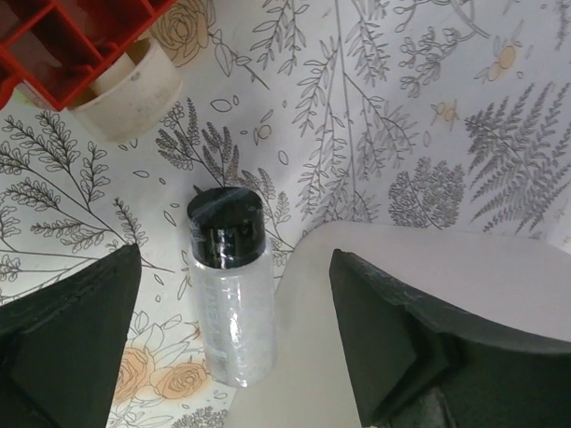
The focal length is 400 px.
(1) How far to the left or right of where the gripper is pointing is the bottle at column 230, row 255? [centimeters] Positive means right.
Solution: -0.1
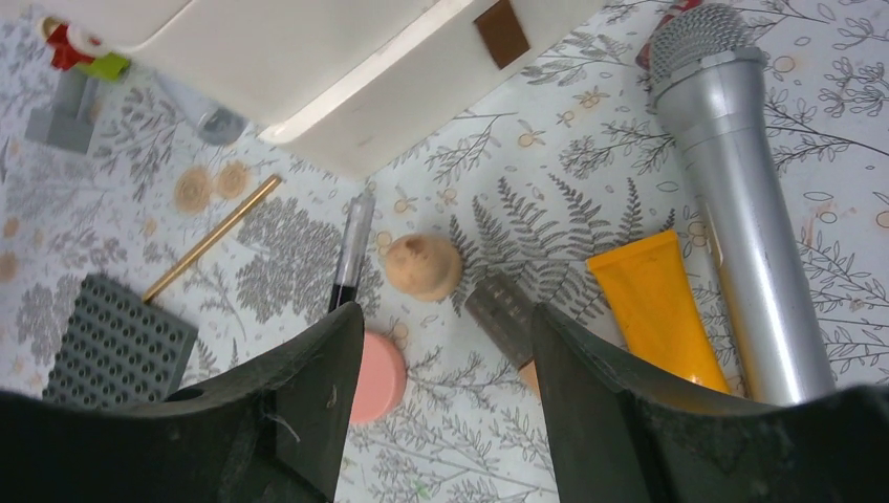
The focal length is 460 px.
(2) How far to the left or right of where the gripper is pointing is the orange tube at column 640, row 271? [centimeters] Count right as positive.
Solution: 9.8
